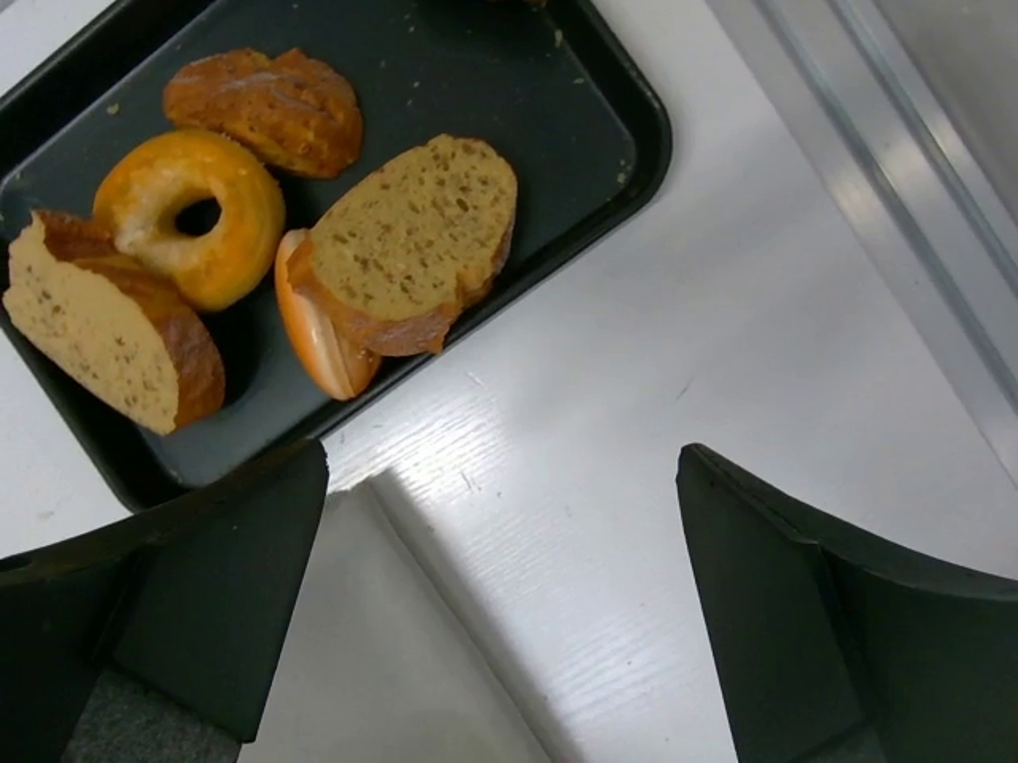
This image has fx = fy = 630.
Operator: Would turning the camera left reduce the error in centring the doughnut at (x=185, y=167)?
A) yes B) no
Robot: A
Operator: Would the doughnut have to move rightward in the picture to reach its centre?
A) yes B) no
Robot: A
